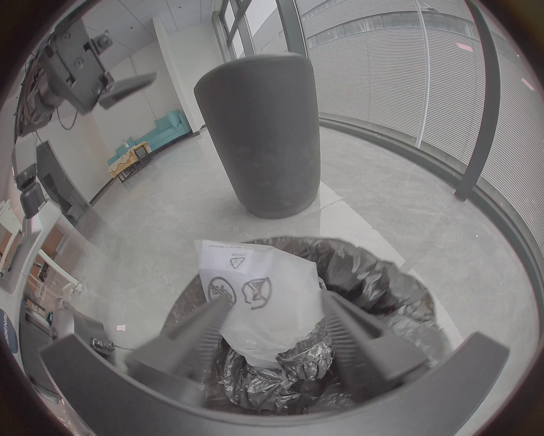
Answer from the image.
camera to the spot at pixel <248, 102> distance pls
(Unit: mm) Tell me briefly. It's roughly 236 mm from the lens.
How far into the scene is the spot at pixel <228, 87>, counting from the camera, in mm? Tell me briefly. Around 215 mm.
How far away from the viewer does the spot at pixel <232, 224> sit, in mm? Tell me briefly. It's about 535 mm away.
